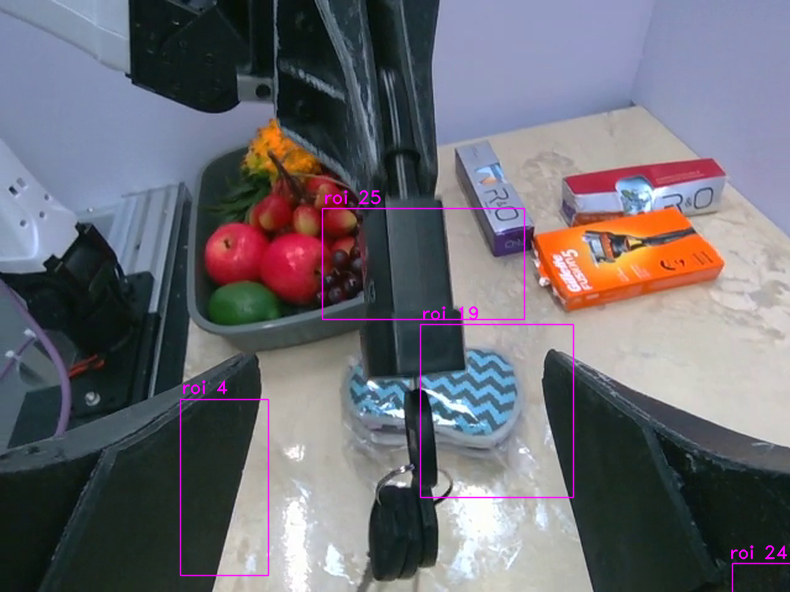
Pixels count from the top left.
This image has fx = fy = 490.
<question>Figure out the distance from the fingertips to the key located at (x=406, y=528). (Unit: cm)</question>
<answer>4.9</answer>
